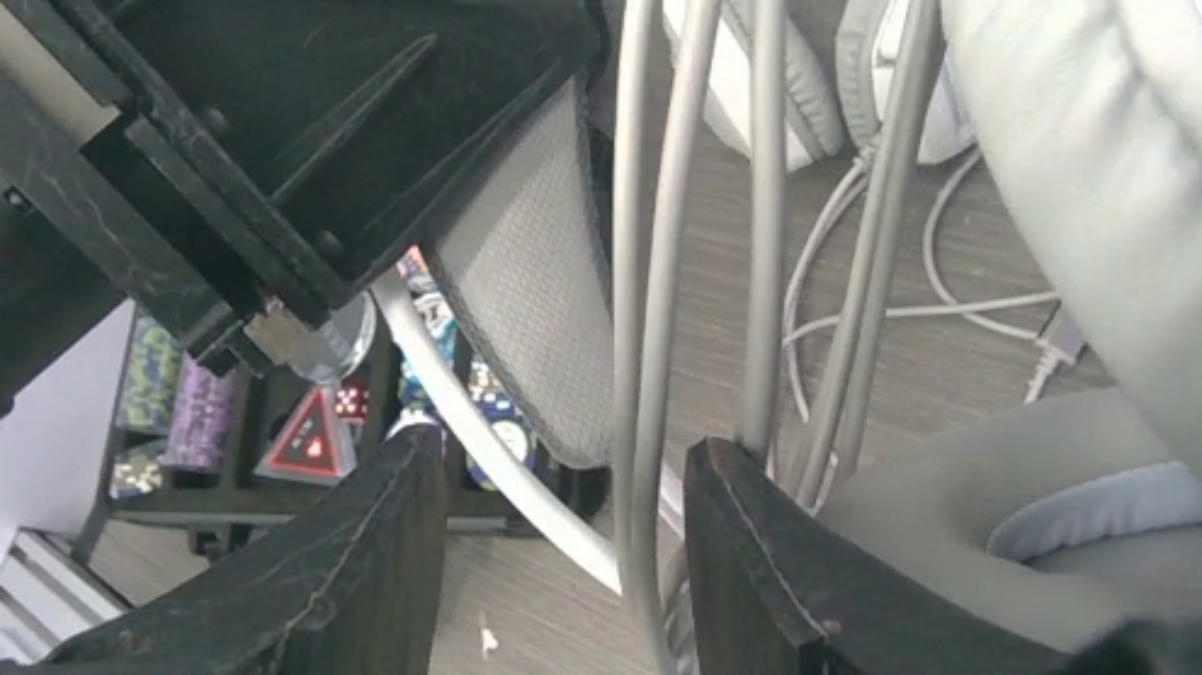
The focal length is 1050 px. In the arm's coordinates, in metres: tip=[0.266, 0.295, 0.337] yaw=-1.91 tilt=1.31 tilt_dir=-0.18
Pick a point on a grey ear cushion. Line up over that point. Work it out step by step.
Grey ear cushion: pixel (812, 120)
Where the gripper would land: (1004, 651)
Gap right in the image: about -0.031 m
Gap up in the image: about 0.208 m
Image right, in the arm's axes = (cos(yaw), sin(yaw)) = (cos(-1.91), sin(-1.91)) = (-0.333, -0.943)
Image up, in the arm's axes = (-sin(yaw), cos(yaw)) = (0.943, -0.333)
Move = gap right * image right + gap up * image up = -0.031 * (-0.333, -0.943) + 0.208 * (0.943, -0.333) = (0.206, -0.040) m
Target = tip + move = (0.266, 0.295) + (0.206, -0.040) = (0.472, 0.255) m
Distance to move = sqrt(0.206^2 + (-0.040)^2) = 0.210 m
Lined up before moving (within 0.02 m)? 0.210 >= 0.02, so no
